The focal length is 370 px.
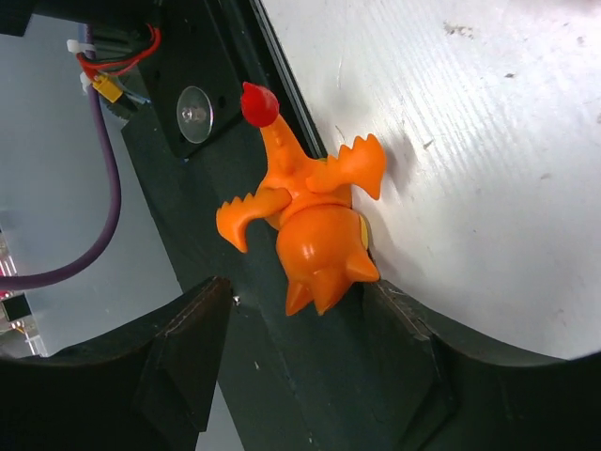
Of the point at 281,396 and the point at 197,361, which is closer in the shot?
the point at 197,361

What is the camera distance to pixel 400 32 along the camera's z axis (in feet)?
0.446

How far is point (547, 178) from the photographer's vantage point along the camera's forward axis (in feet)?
0.385

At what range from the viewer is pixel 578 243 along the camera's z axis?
0.116m

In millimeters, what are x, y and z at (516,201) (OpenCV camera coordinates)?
(74, -8, 124)

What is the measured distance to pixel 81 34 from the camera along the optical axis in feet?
0.835

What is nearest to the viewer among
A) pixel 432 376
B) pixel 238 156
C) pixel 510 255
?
pixel 432 376

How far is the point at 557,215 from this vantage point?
0.118 metres

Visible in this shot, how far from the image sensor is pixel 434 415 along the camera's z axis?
0.073 meters

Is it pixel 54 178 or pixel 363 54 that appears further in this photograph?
pixel 54 178

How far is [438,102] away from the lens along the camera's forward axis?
13.3cm

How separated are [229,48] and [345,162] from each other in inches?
3.55

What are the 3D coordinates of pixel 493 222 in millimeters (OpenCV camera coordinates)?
(69, -1, 130)

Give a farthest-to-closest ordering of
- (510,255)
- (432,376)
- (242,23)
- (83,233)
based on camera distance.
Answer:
1. (83,233)
2. (242,23)
3. (510,255)
4. (432,376)

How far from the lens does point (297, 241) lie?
142 millimetres

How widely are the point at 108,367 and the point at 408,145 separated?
0.123m

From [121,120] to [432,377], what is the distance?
26.5 cm

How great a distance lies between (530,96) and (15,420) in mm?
145

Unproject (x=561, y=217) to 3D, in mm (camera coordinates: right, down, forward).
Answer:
(84, -2, 117)

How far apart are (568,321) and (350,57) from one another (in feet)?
0.409

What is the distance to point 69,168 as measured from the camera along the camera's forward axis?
13.37 inches

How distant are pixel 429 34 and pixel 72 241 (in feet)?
1.216

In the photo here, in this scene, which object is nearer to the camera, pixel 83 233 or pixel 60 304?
pixel 83 233
